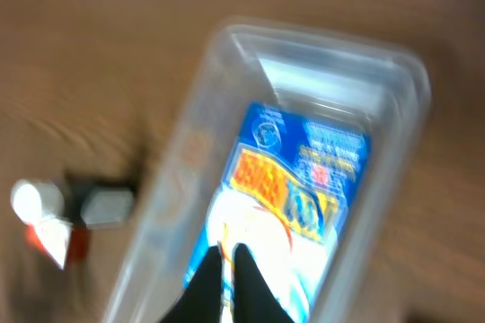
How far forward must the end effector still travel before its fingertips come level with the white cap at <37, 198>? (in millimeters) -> roughly 118 mm
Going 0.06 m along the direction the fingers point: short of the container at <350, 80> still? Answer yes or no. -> yes
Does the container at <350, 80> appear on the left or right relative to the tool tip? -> right
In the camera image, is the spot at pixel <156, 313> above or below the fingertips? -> below
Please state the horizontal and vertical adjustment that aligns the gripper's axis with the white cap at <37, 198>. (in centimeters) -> left 15 cm; down 5 cm
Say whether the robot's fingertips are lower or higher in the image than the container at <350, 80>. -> lower
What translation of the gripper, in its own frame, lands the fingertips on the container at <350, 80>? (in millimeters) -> right 80 mm; up 40 mm; forward 123 mm
